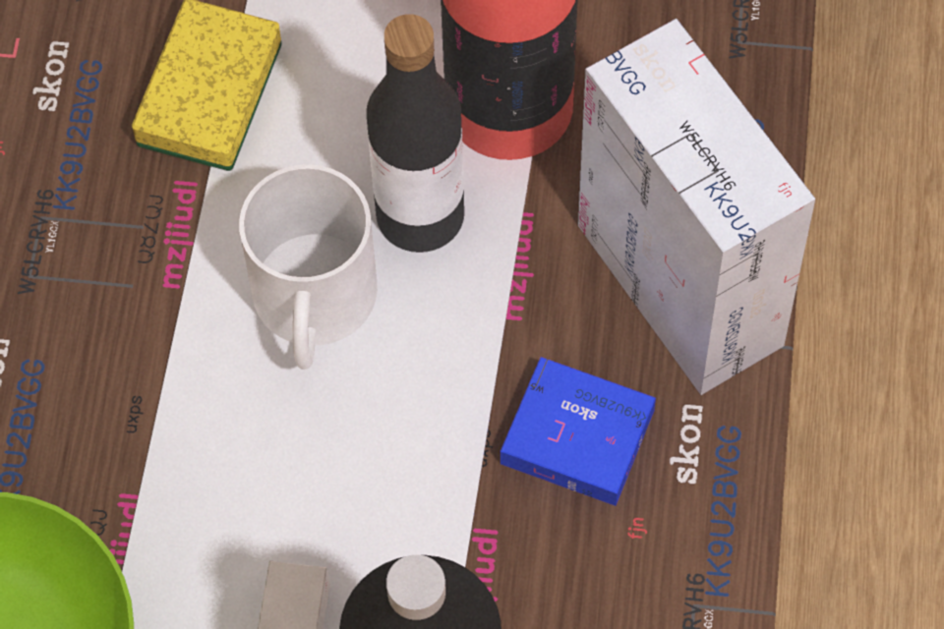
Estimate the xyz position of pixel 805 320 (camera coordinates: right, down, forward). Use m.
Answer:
(0.309, 0.006, 2.558)

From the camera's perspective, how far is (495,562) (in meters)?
1.760

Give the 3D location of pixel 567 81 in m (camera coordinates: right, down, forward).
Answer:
(0.063, -0.155, 1.830)

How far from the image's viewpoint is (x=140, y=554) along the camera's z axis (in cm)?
176.3

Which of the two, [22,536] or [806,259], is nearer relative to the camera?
[22,536]

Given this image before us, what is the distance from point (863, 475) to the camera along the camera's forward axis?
2.492m

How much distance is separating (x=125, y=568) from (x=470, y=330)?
27.5 cm

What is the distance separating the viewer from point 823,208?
8.554ft

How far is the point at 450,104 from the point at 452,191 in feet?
0.291

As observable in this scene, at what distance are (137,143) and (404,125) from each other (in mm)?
256

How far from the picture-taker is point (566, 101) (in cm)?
185.5

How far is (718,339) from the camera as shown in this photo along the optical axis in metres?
1.738

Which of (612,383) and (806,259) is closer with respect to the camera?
(612,383)

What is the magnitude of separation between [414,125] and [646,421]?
247 mm

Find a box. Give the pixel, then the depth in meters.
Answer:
[577,430], 1.773 meters

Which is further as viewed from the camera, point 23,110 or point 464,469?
point 23,110

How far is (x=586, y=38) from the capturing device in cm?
192.4

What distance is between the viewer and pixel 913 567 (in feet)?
8.049

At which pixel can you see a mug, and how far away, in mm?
(309,243), 1852 mm
